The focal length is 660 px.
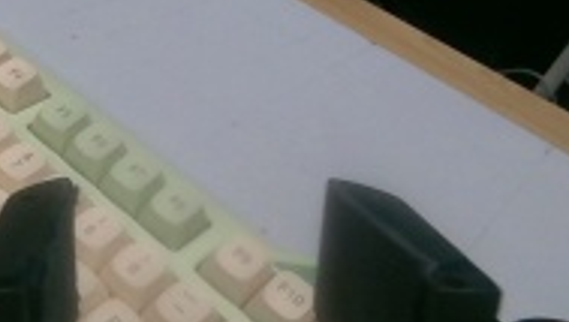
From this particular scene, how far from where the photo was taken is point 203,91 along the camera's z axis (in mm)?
342

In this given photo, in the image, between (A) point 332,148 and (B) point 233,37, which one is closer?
(A) point 332,148

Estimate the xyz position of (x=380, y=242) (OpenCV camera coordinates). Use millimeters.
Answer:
(12, 11, 89)

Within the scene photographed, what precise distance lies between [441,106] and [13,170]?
267 mm

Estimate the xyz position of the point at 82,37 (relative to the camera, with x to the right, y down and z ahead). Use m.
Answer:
(-0.108, -0.067, 0.344)

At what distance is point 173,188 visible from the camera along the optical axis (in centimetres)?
21.9

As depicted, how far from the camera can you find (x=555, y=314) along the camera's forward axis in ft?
0.977

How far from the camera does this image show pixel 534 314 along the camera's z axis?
294mm

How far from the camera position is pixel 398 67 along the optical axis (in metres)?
0.425

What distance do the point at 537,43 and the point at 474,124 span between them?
4.483ft

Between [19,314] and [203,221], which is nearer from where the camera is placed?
[19,314]

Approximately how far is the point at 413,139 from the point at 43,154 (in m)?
0.210

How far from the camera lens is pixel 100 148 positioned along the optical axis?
22.3 cm

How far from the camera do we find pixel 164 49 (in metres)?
0.360

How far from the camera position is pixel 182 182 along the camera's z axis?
22.4 centimetres

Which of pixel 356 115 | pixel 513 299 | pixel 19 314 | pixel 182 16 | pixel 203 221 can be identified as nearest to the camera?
pixel 19 314

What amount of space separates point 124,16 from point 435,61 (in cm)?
22.2

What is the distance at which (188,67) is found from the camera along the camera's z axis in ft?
1.162

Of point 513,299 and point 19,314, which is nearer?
point 19,314

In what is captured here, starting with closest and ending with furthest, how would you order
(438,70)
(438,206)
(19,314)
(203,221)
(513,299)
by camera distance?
(19,314) < (203,221) < (513,299) < (438,206) < (438,70)

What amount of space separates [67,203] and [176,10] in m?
0.324

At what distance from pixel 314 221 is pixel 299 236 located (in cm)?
1.3

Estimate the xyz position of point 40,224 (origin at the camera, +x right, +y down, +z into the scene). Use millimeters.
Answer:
(-32, 8, 83)
